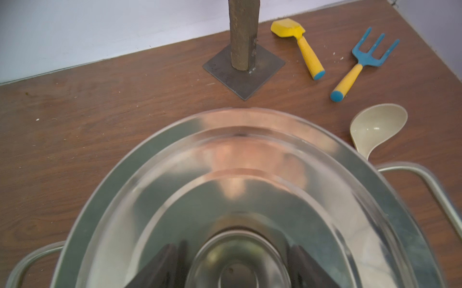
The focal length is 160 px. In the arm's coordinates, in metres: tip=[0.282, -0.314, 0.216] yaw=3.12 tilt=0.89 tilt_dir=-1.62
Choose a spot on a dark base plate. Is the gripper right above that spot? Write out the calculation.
Dark base plate: pixel (244, 82)
Where the gripper would land: (227, 233)
Error right in the picture ≈ 0.038 m
Error up in the picture ≈ 0.303 m
Picture right, in the arm's axes = (cos(yaw), sin(yaw)) = (cos(3.12), sin(3.12)) = (-1.000, 0.022)
Picture up, in the arm's axes = (-sin(yaw), cos(yaw)) = (-0.022, -1.000)
Move = error right × picture right + error up × picture up = 0.038 × (-1.000, 0.022) + 0.303 × (-0.022, -1.000) = (-0.045, -0.302) m
Target = tip + move = (0.282, -0.314) + (-0.045, -0.302) = (0.237, -0.616) m
Length of the move = √((-0.045)² + (-0.302)²) = 0.305 m
Lined up (within 0.02 m)? 0.305 ≥ 0.02, so no
